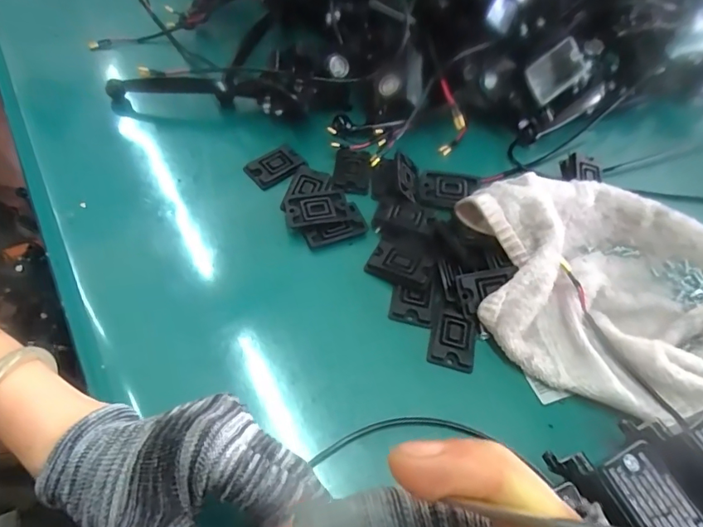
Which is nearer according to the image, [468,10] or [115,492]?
[115,492]

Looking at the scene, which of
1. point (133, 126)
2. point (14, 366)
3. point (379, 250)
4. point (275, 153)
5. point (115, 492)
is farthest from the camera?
point (133, 126)

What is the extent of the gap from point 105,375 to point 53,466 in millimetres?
98

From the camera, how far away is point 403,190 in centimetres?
40.2

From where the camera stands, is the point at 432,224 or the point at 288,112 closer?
the point at 432,224

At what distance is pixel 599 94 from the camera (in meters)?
0.499

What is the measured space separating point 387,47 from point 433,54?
0.049 m

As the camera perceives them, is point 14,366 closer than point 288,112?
Yes

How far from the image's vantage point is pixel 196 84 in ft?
1.454

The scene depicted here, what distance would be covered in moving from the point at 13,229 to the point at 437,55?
1.262 metres

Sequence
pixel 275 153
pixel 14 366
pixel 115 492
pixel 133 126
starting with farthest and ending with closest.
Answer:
1. pixel 133 126
2. pixel 275 153
3. pixel 14 366
4. pixel 115 492

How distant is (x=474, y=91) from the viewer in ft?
1.487

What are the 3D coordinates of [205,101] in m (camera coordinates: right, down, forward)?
(-0.142, -0.157, 0.463)

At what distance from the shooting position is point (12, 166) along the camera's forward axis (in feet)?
3.469

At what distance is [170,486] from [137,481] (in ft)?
0.051

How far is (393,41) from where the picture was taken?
0.426 meters

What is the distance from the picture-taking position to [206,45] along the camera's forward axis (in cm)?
54.4

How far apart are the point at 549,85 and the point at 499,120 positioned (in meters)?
0.050

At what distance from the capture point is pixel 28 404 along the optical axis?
9.65 inches

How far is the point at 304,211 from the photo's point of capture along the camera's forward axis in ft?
1.272

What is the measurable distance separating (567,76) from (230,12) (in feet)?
1.241

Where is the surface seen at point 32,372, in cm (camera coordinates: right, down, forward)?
(-17.6, 6.0, 26.0)

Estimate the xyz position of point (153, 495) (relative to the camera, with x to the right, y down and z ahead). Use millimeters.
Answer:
(-83, 97, 201)
